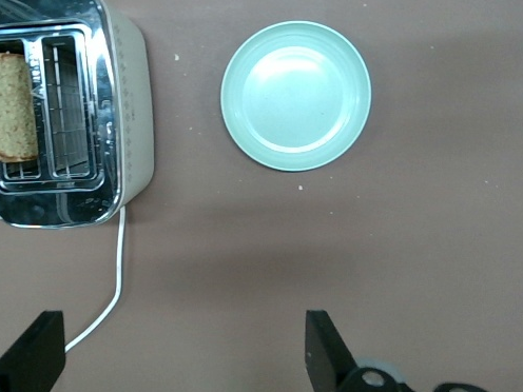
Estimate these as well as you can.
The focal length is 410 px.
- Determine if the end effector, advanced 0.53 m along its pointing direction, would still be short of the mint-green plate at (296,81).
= nope
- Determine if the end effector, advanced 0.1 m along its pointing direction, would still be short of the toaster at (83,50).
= yep
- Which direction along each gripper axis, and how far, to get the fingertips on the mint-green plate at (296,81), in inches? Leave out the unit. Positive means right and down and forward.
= +4.9, -5.5, +16.1
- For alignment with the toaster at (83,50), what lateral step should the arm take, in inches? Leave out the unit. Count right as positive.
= -4.5
